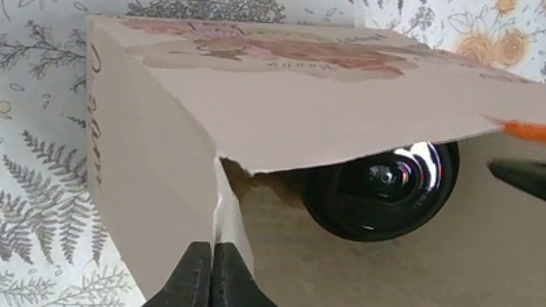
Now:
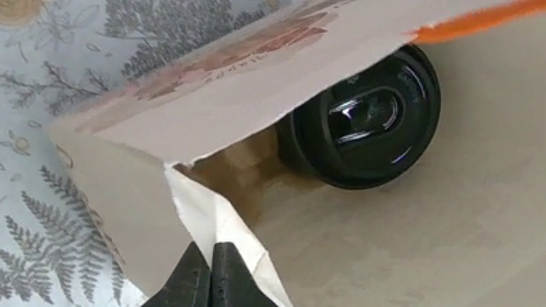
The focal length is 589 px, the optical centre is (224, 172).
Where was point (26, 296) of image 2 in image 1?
[7, 257]
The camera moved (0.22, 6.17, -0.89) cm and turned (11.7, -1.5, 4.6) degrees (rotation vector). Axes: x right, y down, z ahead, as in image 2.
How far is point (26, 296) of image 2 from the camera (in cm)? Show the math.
Same point in image 1: (7, 257)
Lens distortion: small
Without the rotation = (7, 257) rotated by (-11.7, 1.5, -4.6) degrees = (26, 402)
Parallax in y = 402 − 296 = 106 px
Pixels from centre = 402 − 172 = 230 px
Depth = (focal length × move down − pixels from centre × move ahead) ÷ parallax = (589 × 6.17 − 230 × (-0.89)) ÷ 106 = (3634.13 − (-204.7)) ÷ 106 = 3838.83 ÷ 106 = 36.2 cm
